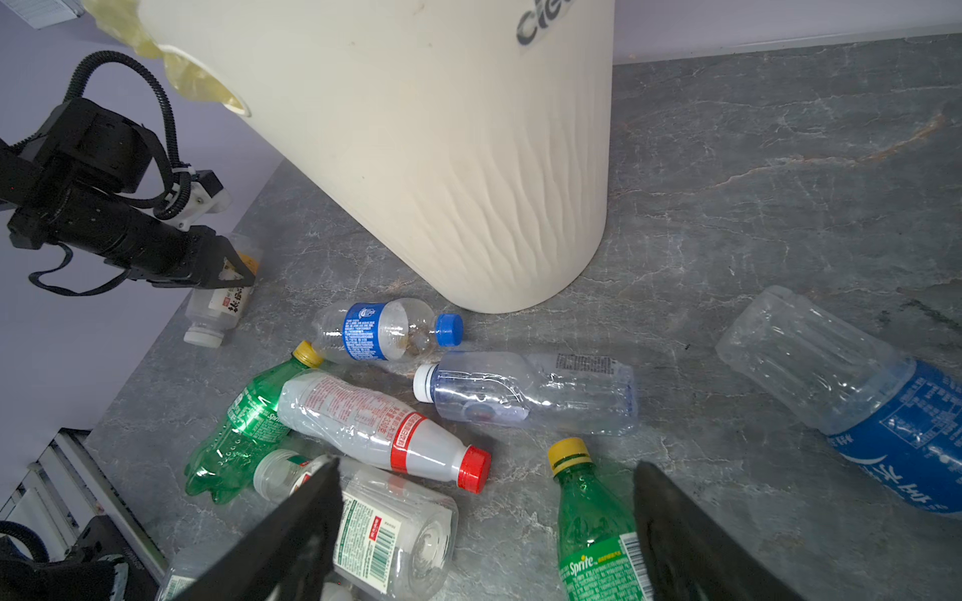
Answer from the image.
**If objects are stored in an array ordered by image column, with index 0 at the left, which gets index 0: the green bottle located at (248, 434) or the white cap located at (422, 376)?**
The green bottle

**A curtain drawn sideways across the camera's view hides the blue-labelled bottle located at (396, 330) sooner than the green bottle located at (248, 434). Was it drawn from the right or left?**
Right

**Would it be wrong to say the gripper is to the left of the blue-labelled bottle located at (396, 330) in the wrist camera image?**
Yes

